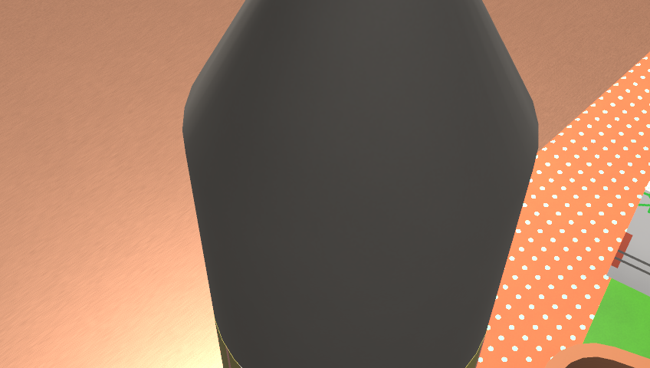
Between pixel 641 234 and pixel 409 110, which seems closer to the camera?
pixel 409 110

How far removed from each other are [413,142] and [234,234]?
4.9cm

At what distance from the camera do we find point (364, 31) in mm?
175

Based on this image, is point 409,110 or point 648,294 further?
point 648,294

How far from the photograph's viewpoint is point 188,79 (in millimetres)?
1454

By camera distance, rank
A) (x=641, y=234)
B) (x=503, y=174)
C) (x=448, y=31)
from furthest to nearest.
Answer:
(x=641, y=234), (x=503, y=174), (x=448, y=31)

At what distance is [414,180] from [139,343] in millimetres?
1016

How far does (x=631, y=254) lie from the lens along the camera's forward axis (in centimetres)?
44.7

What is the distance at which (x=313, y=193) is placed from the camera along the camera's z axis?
0.190 meters

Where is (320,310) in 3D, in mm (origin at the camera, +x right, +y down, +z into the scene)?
(-1, 30, 212)

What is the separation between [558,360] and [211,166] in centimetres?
26.7

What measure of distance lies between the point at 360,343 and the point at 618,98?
383mm

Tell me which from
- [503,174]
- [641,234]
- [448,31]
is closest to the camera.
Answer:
[448,31]

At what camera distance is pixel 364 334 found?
21.9cm

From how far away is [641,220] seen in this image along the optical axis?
42.7 cm

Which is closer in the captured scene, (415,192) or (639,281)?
(415,192)

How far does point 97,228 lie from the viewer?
126.5 cm

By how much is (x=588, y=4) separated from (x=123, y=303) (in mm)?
956

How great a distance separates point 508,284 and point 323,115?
306 mm

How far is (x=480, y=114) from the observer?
192 millimetres

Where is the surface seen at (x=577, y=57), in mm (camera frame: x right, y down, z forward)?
(422, -212, 1492)

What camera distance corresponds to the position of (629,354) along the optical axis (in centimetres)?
41.9

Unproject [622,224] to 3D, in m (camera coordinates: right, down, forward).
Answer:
(0.164, 0.022, 0.491)
